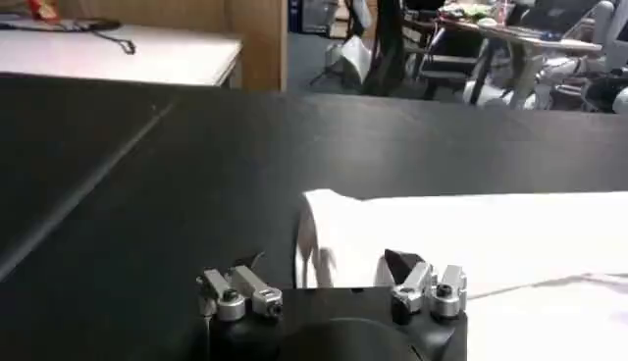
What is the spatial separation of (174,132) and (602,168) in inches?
21.65

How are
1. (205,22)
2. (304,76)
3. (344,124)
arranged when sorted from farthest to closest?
(304,76) → (205,22) → (344,124)

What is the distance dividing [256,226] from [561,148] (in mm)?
445

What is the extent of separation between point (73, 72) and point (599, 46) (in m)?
2.000

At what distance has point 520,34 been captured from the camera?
1562 mm

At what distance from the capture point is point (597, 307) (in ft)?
0.717

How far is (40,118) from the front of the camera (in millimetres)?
412

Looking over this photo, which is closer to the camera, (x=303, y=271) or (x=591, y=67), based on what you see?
(x=303, y=271)

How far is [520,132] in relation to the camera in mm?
493

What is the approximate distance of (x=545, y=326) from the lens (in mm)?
205

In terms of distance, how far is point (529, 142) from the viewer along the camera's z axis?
0.464 meters

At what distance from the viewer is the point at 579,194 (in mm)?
331

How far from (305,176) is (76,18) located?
1.273 m

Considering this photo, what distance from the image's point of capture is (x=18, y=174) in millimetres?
311

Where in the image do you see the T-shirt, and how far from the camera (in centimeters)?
[471,241], 26.3 centimeters

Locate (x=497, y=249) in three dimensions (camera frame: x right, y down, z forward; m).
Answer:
(0.149, 0.055, 0.258)

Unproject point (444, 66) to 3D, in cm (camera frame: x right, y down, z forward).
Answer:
(163.0, -140.4, 394.7)

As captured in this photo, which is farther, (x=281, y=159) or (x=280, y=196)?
(x=281, y=159)
